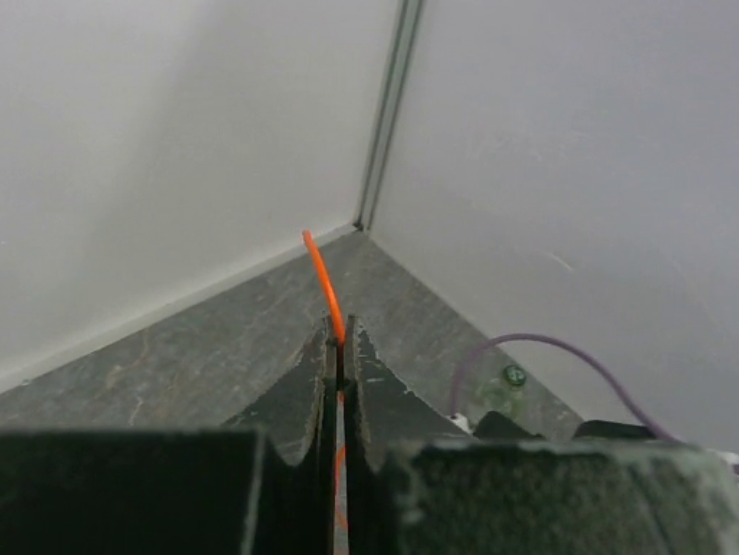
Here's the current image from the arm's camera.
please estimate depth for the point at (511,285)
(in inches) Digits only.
35.1
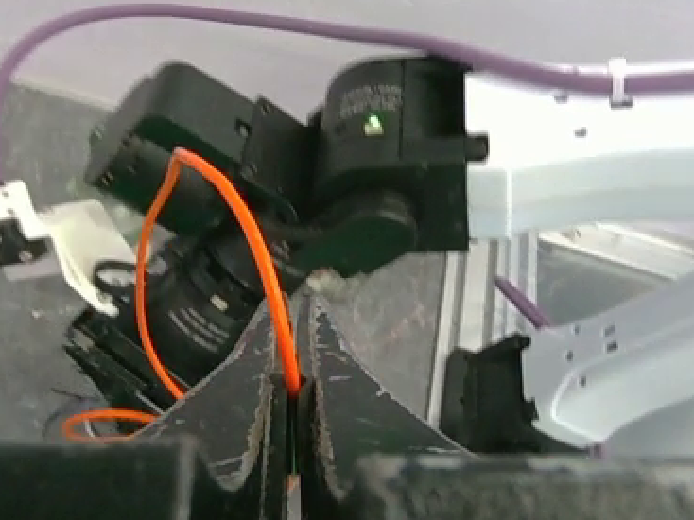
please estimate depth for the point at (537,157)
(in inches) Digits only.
11.1
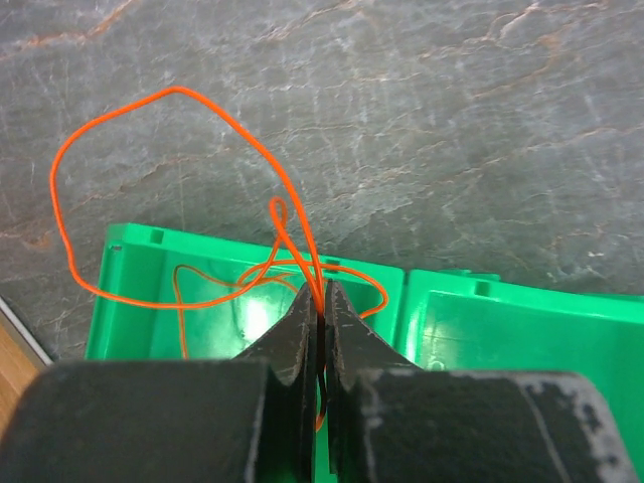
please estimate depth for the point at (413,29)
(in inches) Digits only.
11.0
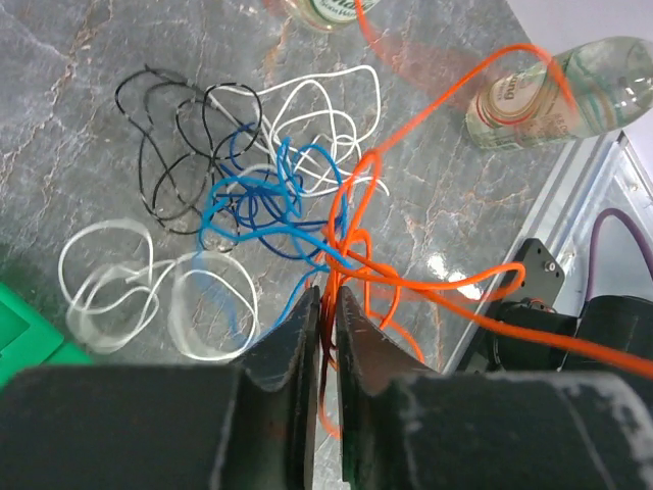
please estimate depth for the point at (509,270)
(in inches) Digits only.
15.3
